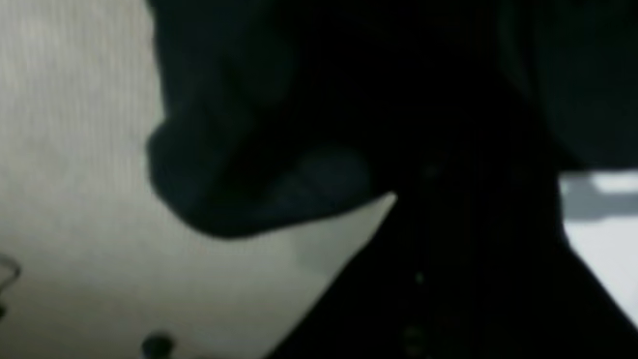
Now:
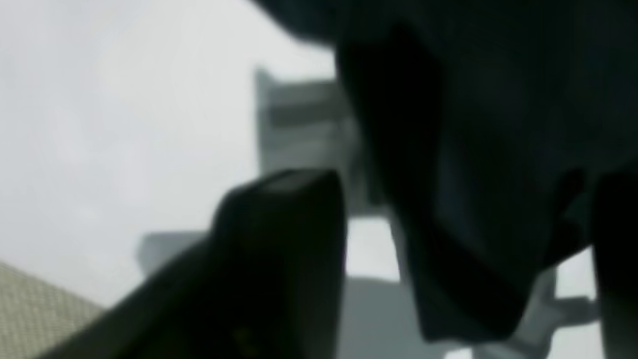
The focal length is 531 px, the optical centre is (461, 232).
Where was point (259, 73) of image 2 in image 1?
out of view
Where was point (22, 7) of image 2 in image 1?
out of view
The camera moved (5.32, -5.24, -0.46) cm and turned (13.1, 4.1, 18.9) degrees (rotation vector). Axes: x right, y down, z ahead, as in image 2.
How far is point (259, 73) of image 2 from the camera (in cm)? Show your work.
Match in image 1: out of view, so can't triangulate
Estimated depth ≈ 13.9 cm
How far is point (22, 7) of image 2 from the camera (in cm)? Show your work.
Match in image 1: out of view, so can't triangulate
Estimated depth ≈ 11.9 cm
